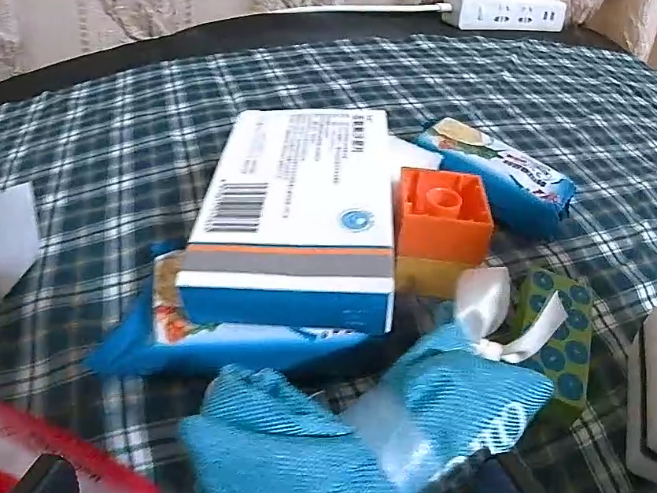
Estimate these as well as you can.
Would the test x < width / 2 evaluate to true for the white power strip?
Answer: no
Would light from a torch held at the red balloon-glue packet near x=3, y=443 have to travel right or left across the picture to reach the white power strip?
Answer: right
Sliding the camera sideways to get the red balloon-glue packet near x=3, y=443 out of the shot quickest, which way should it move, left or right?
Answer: right
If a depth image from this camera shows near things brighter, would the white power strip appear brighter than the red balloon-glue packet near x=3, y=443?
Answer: no
